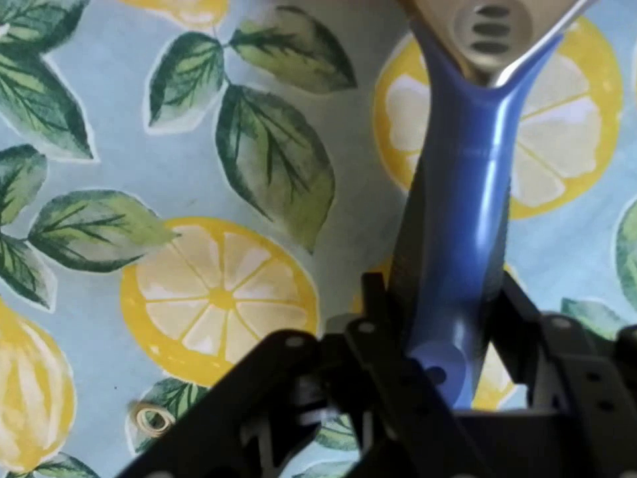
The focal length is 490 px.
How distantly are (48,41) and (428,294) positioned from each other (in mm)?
154

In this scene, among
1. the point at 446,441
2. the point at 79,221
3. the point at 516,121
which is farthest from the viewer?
the point at 79,221

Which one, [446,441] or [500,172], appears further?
[500,172]

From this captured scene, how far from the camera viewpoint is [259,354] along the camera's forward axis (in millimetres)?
113

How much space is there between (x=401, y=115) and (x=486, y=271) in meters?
0.062

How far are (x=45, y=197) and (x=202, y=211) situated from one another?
60 mm

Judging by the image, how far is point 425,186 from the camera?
0.134m

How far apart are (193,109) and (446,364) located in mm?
121

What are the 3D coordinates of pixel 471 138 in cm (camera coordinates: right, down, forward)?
(3.9, -2.6, 12.2)

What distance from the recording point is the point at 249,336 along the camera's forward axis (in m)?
0.198

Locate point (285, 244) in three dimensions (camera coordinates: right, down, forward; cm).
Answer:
(-1.2, 0.2, 18.5)

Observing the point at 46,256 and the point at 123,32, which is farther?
the point at 46,256

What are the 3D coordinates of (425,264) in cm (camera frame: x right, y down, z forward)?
(3.1, 0.7, 13.8)

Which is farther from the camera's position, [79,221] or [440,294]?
[79,221]

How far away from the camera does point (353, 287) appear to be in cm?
18.6

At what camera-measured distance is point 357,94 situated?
6.50 inches

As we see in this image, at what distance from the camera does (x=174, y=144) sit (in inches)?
7.03

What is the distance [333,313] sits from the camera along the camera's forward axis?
190 millimetres

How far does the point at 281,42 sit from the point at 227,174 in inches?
1.95

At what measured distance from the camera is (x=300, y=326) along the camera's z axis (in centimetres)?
19.4

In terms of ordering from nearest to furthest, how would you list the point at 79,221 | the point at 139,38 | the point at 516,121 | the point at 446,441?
the point at 446,441
the point at 516,121
the point at 139,38
the point at 79,221

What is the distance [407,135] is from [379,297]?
0.060m

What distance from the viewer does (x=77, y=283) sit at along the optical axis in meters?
0.201
